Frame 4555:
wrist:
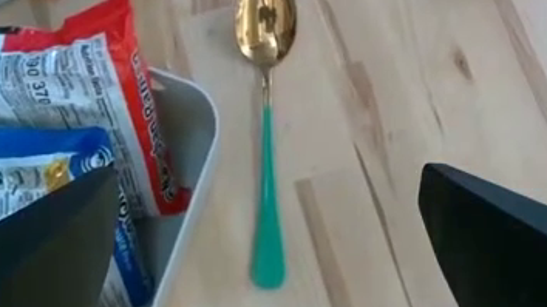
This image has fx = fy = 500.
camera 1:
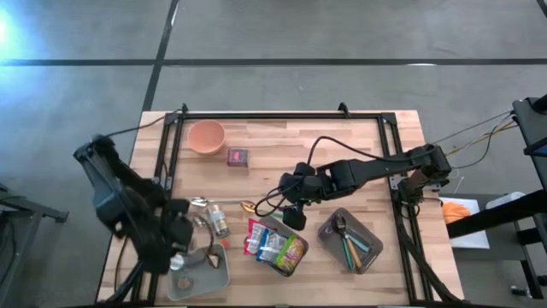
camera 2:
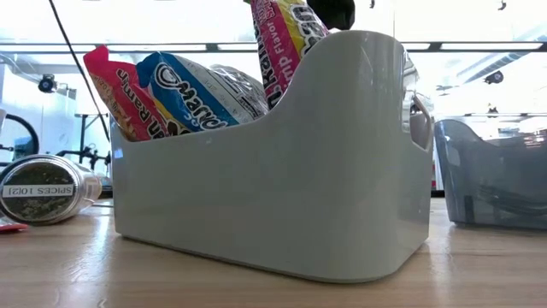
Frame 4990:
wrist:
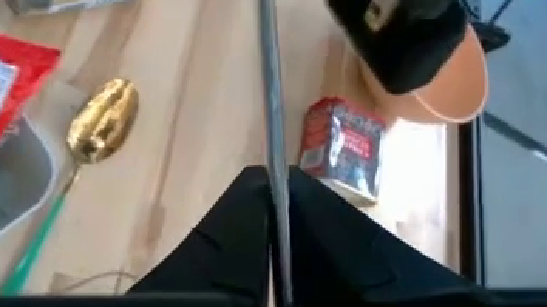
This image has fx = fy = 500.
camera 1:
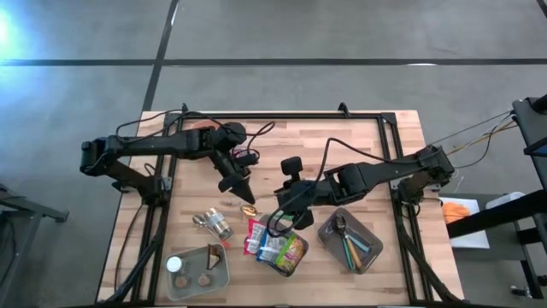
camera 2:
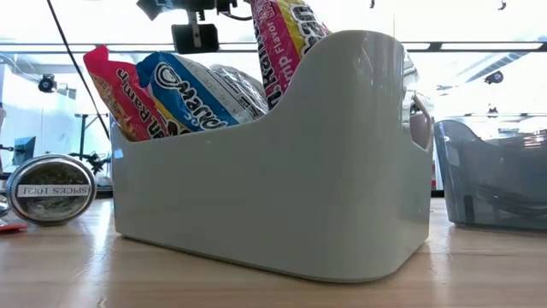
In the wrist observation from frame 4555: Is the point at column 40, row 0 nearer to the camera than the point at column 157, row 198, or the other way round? point at column 157, row 198
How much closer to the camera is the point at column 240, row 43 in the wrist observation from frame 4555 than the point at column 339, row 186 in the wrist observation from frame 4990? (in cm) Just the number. 10.7
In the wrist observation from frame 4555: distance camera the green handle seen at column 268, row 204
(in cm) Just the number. 31.7
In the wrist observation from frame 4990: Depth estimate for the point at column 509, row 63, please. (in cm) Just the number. 240.9
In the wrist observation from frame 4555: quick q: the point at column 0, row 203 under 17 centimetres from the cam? no
